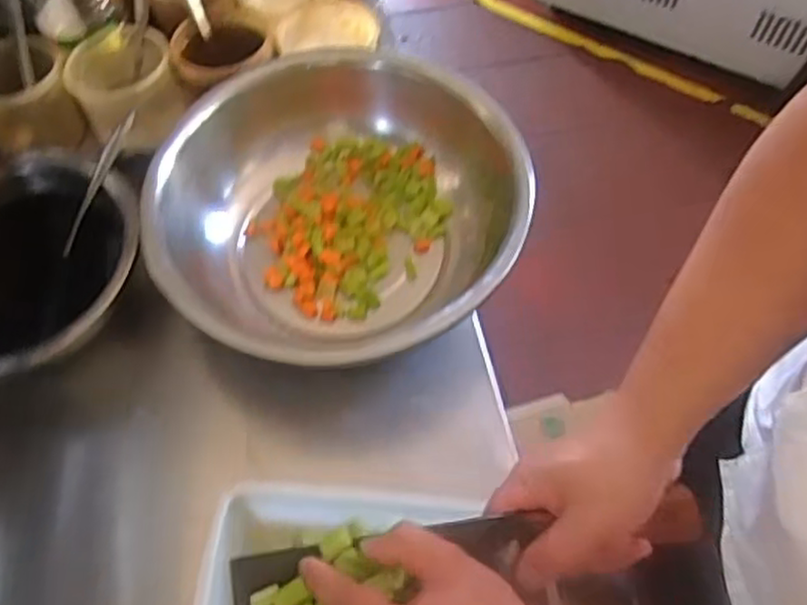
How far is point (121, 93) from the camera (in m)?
0.851
